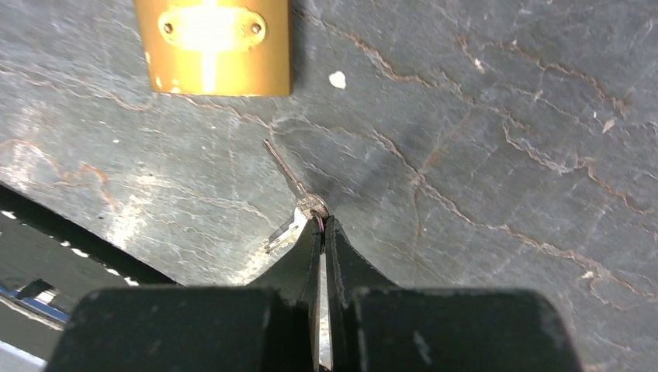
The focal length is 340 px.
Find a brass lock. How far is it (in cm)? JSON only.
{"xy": [216, 42], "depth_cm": 11.9}
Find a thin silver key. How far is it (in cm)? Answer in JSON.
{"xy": [309, 201], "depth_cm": 15.9}
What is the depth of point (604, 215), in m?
0.15
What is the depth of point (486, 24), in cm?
12.3
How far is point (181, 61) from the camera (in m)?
0.12
